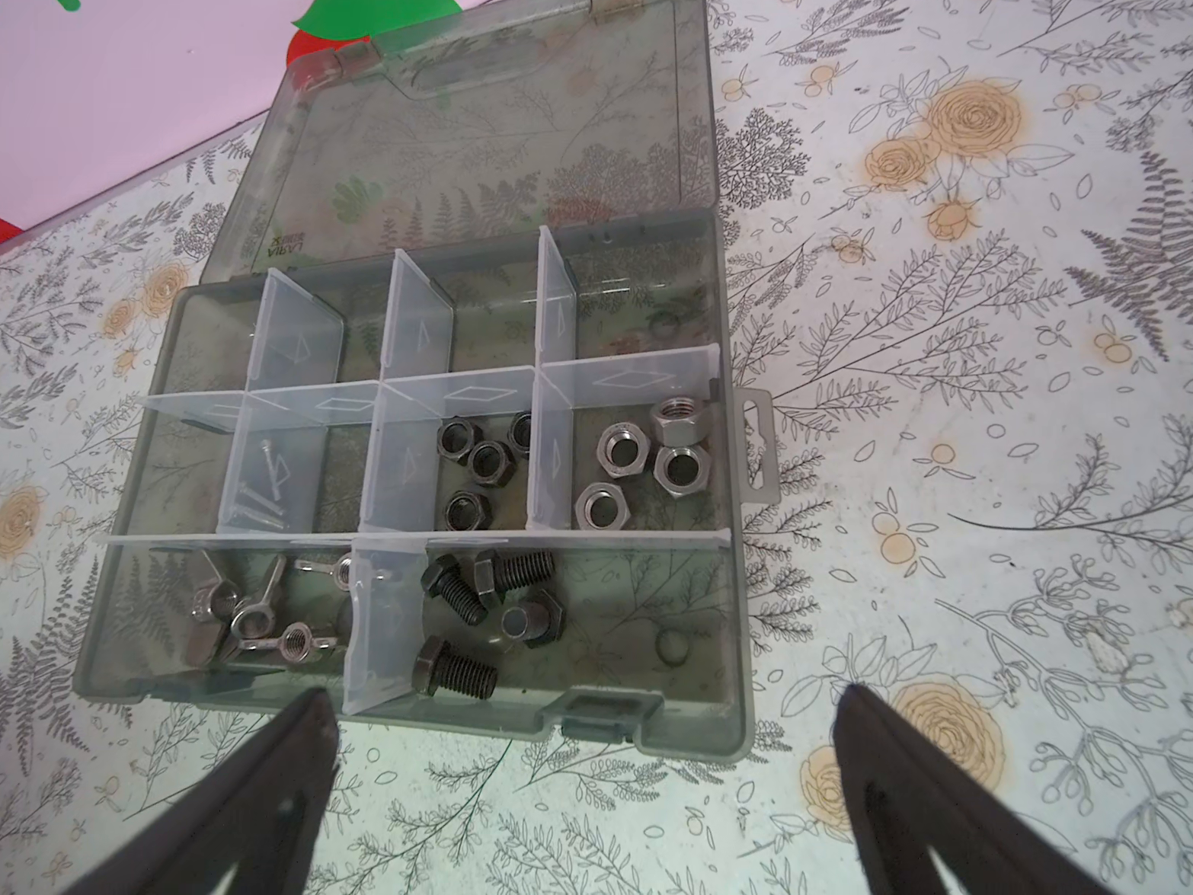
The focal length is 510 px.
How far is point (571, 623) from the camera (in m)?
0.235
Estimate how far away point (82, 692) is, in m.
0.232
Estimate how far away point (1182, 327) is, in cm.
20.8
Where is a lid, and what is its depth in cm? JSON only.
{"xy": [515, 116], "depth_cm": 33.0}
